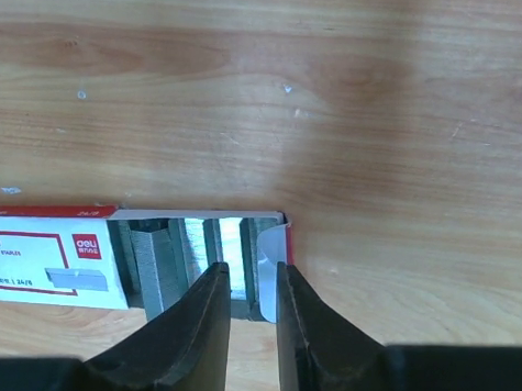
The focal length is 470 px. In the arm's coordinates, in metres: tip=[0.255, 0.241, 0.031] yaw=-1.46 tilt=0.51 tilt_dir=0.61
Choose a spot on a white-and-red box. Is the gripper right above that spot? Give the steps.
White-and-red box: at (39, 254)
Going straight down, the gripper lands at: (243, 258)
Gap right in the image ≈ -0.077 m
Gap up in the image ≈ -0.006 m
Image right, in the arm's axes = (cos(yaw), sin(yaw)) = (cos(-1.46), sin(-1.46)) = (0.111, -0.994)
Image up, in the arm's axes = (-sin(yaw), cos(yaw)) = (0.994, 0.111)
Move = gap right × image right + gap up × image up = -0.077 × (0.111, -0.994) + (-0.006) × (0.994, 0.111) = (-0.015, 0.076) m
New position = tip + move = (0.255, 0.241) + (-0.015, 0.076) = (0.240, 0.317) m
Length of the move = √((-0.015)² + 0.076²) = 0.077 m
Lined up (within 0.02 m)? 0.077 ≥ 0.02, so no
